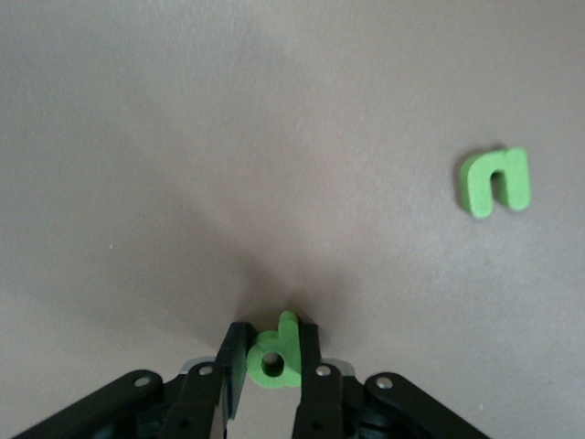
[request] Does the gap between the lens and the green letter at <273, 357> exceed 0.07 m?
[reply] yes
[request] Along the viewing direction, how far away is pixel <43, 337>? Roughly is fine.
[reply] 0.16 m
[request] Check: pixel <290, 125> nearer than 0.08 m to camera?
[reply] no
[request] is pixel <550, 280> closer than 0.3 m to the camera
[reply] yes
